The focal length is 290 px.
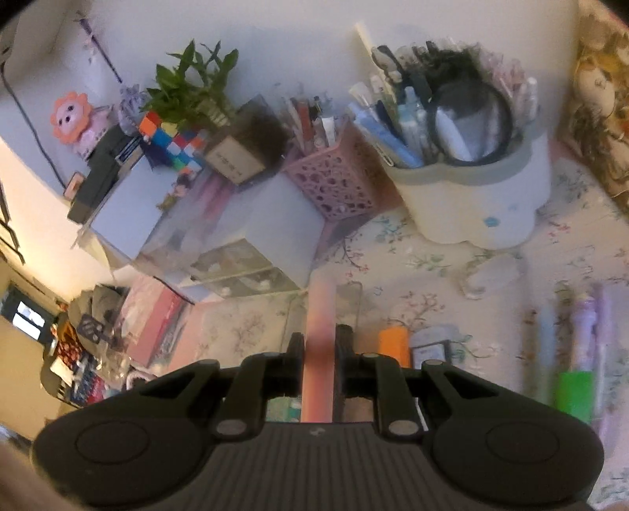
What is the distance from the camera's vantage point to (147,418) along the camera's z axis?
0.05m

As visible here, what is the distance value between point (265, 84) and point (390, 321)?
0.28 metres

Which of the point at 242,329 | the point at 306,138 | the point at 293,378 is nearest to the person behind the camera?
the point at 293,378

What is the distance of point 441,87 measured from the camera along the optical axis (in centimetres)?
14.6

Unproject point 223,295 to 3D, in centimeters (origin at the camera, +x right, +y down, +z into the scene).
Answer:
(-12.7, 3.1, 38.6)

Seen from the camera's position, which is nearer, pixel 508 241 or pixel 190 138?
pixel 508 241

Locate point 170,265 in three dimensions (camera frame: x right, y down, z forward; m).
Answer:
(-0.177, -0.009, 0.324)

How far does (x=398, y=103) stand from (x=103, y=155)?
1.096ft

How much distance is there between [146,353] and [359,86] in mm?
626

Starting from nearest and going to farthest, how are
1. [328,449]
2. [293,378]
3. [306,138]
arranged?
[328,449] → [293,378] → [306,138]

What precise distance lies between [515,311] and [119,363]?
26.53 inches

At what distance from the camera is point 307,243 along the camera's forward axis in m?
0.33

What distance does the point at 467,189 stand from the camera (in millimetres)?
172

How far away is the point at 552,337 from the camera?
14.8 cm

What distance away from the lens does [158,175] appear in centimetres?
30.9

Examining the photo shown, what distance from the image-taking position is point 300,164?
0.29 m

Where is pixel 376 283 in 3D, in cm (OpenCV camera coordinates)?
(5.5, 0.9, 26.9)

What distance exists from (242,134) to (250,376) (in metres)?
0.26

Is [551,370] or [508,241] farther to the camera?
[508,241]

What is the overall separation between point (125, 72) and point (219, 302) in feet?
1.17

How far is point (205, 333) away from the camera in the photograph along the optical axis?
383 mm

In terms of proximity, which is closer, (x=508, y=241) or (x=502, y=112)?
(x=502, y=112)

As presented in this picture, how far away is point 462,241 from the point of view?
23.7cm
